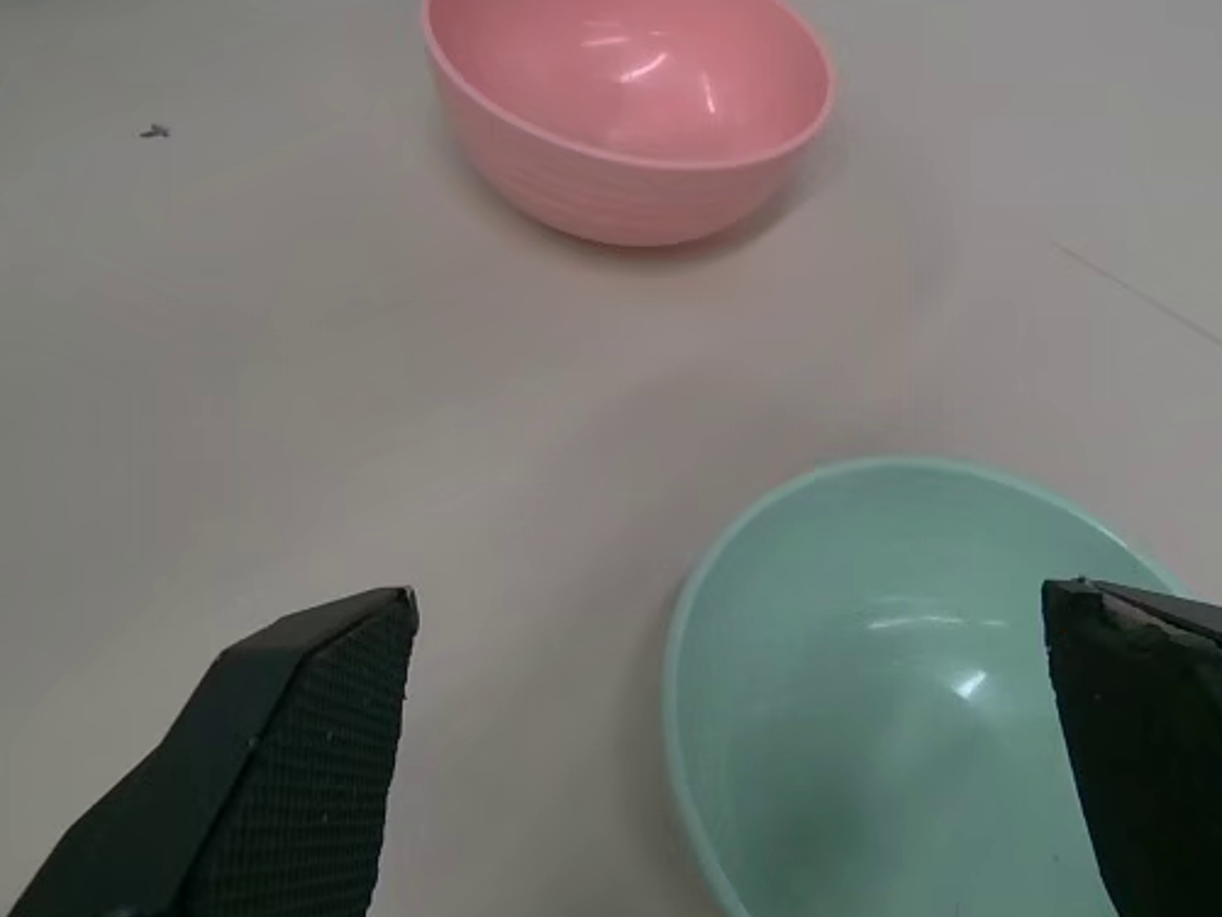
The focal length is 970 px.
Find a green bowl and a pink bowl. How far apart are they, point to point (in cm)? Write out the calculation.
Green bowl: at (871, 767), depth ≈ 22.3 cm
Pink bowl: at (635, 91), depth ≈ 35.5 cm
Gap across the image ≈ 22.2 cm
Depth gap = 35.5 − 22.3 = 13.2 cm
Total distance = √(gap across the image² + depth gap²) = √(22.2² + 13.2²) = 25.8 cm
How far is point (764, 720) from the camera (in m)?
0.222
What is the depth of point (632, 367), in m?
0.292
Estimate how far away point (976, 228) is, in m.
0.371
